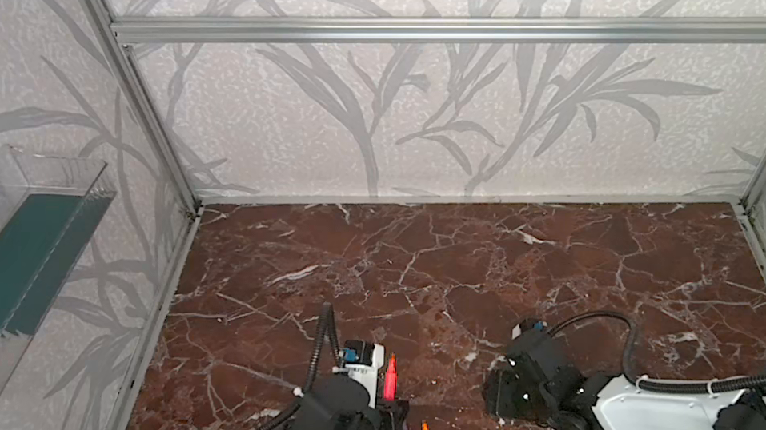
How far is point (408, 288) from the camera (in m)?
1.10
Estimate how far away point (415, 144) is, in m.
1.18
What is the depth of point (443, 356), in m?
1.01
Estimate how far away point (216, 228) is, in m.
1.20
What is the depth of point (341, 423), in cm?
61.5
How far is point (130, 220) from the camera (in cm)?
107.0
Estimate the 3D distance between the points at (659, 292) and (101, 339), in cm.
97.8
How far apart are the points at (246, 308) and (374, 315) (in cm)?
23.3
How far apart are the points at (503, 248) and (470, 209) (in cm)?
12.8
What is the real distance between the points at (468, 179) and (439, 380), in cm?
45.8
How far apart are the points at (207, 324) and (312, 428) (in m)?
0.54
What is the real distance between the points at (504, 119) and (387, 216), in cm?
30.7
